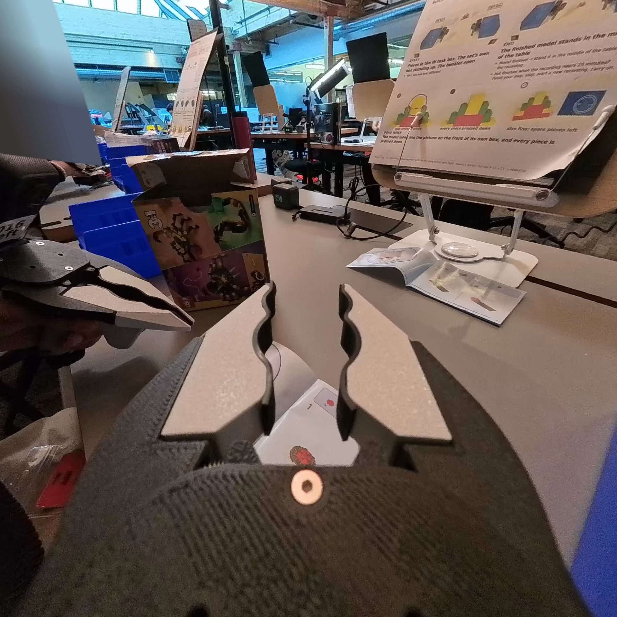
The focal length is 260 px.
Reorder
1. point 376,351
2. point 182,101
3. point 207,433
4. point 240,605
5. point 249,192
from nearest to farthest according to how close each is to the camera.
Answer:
point 240,605 < point 207,433 < point 376,351 < point 249,192 < point 182,101

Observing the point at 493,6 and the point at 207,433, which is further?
the point at 493,6

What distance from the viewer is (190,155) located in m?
0.287

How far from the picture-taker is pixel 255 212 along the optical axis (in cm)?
32.4

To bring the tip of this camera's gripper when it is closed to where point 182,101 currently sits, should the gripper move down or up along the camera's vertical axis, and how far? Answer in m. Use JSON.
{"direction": "up", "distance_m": 0.906}

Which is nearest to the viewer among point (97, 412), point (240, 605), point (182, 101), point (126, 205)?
point (240, 605)

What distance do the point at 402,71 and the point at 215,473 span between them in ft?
1.901

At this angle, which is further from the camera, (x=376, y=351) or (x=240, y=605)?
(x=376, y=351)

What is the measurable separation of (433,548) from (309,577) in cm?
2.1

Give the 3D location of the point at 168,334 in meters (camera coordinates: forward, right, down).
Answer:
(0.344, -0.186, 0.034)

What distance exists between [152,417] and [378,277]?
1.363 ft

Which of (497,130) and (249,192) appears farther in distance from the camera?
(497,130)

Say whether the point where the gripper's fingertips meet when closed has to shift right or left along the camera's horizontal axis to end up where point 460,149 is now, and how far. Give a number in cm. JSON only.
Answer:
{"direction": "right", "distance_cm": 21.3}

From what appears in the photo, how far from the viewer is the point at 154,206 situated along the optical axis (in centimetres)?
29.6

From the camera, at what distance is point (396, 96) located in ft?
1.391

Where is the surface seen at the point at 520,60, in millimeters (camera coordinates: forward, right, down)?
(319, 261, -305)

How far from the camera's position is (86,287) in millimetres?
231

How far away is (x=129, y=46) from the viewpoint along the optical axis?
4786 millimetres

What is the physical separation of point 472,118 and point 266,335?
0.439 meters

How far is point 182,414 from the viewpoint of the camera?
2.65 inches

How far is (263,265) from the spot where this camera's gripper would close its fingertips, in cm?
22.7

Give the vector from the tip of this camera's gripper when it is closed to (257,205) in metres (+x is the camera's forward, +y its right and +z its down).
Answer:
(0.167, -0.063, -0.113)

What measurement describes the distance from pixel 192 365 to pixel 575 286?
54.8 cm

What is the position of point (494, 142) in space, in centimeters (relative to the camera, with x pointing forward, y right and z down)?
(33.7, 24.2, -21.7)

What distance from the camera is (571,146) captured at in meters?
0.292

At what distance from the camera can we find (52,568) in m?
0.043

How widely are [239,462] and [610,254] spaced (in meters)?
2.963
